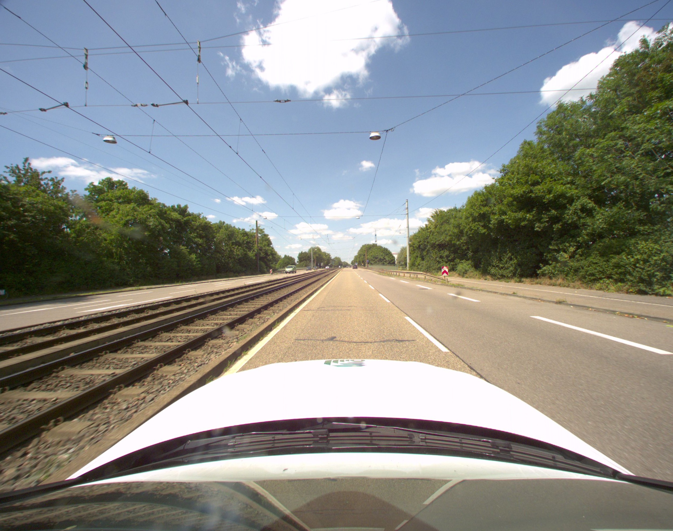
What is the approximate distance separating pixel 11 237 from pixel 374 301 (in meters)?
25.7

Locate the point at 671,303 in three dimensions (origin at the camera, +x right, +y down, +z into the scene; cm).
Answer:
(1066, 125, 812)

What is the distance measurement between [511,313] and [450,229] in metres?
20.2

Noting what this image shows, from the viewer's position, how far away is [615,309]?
25.3 ft

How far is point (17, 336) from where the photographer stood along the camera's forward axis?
18.7ft

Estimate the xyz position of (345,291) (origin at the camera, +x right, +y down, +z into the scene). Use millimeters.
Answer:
(273, 1553, 14412)

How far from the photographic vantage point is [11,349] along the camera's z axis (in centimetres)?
449

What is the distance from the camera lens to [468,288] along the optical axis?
15.9 m

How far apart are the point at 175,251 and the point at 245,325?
3282 cm

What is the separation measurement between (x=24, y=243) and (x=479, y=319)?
96.9 feet

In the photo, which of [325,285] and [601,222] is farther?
[325,285]

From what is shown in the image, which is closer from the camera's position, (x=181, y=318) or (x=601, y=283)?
(x=181, y=318)

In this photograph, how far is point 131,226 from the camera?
26.3 meters

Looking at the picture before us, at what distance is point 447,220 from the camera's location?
2965 cm

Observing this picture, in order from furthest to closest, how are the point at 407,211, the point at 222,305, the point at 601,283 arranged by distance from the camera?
the point at 407,211 → the point at 601,283 → the point at 222,305

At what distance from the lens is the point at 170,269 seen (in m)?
31.1

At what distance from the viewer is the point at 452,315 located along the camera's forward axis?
7.32 m

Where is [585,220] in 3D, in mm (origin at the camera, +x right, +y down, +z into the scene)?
(12116, -2115, 12484)

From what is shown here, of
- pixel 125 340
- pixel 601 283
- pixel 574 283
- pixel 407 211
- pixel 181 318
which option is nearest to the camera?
pixel 125 340

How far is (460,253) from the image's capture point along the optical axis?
27.4 m

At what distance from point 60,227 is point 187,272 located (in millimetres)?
12840

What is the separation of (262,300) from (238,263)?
1652 inches

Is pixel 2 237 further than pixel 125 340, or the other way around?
pixel 2 237
